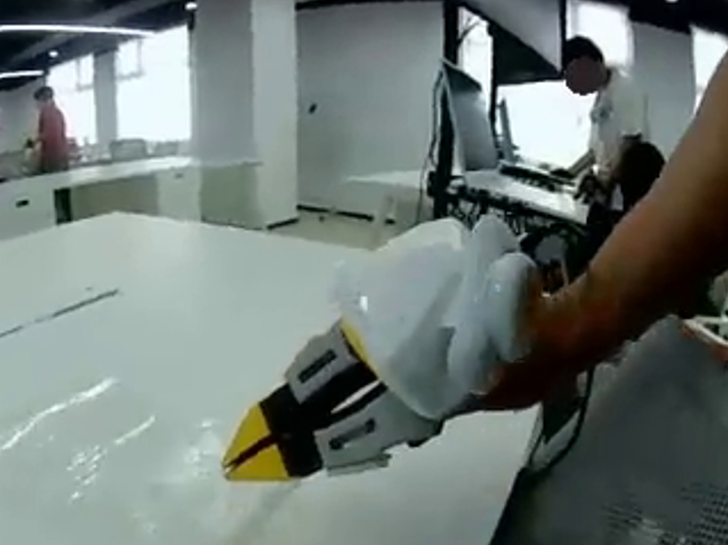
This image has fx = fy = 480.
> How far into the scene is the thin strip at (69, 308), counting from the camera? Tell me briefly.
0.58 m from the camera.
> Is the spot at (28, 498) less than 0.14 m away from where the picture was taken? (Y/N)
N
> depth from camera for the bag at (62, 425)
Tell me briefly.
Estimated at 0.33 m.
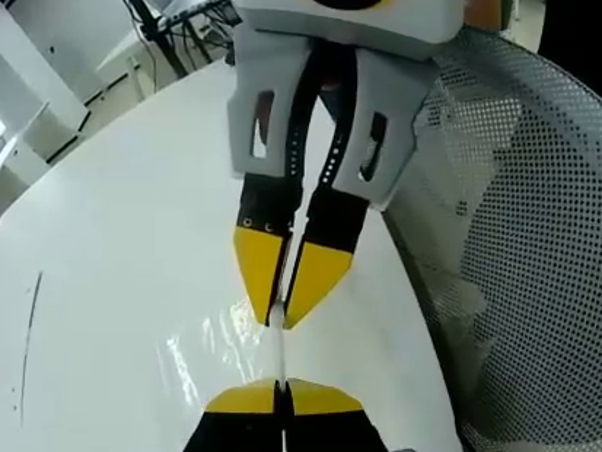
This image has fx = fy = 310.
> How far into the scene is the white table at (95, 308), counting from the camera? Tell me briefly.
0.34 m from the camera.
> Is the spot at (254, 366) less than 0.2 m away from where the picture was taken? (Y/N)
N
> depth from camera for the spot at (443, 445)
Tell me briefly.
Estimated at 0.16 m.
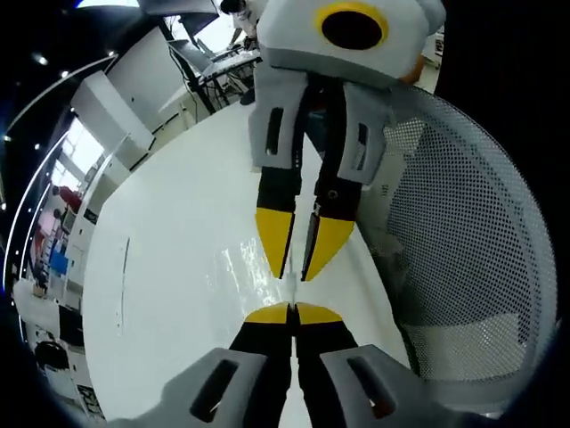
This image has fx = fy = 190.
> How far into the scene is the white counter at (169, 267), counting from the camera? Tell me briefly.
0.31 m from the camera.
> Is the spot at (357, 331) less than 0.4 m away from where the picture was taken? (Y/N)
Y
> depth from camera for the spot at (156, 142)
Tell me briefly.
Estimated at 3.20 m.
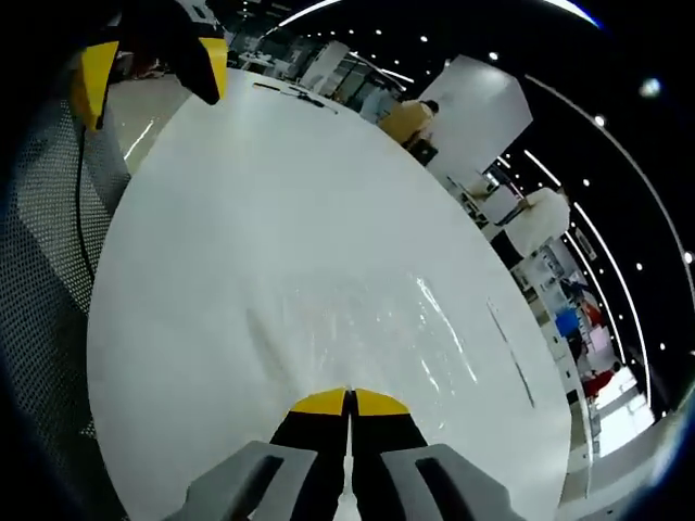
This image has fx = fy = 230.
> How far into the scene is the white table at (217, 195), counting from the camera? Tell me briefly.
0.20 m from the camera.
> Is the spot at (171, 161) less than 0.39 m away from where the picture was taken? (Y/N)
Y
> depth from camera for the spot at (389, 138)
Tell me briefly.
Estimated at 1.25 m.
